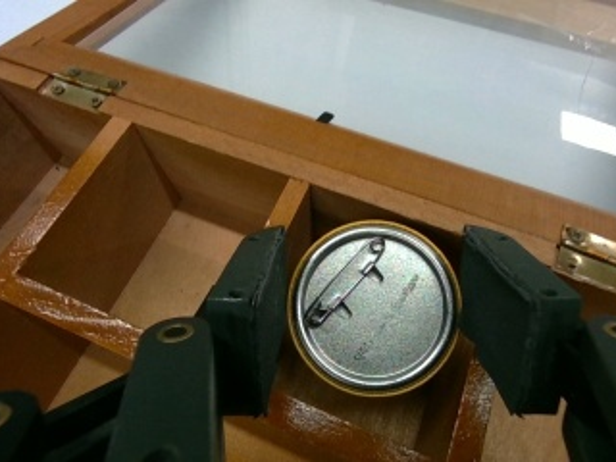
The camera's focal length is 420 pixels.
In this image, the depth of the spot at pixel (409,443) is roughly 13.3 cm.
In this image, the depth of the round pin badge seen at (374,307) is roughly 8.7 cm.
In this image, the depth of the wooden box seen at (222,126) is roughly 13.9 cm.
